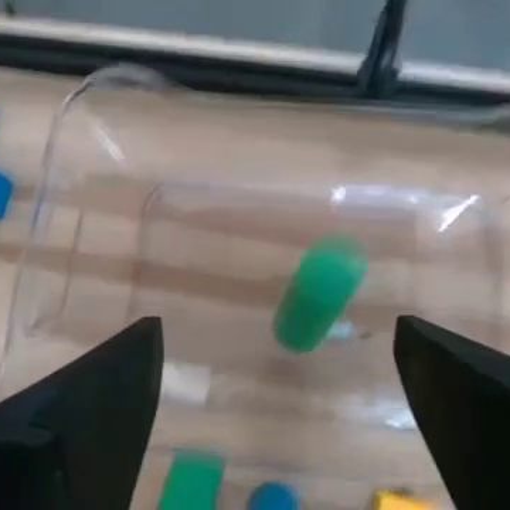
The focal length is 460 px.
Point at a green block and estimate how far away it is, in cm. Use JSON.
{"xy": [318, 295], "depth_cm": 26.8}
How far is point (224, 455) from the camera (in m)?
0.27
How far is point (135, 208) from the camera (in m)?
0.31
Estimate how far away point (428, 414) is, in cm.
9.1
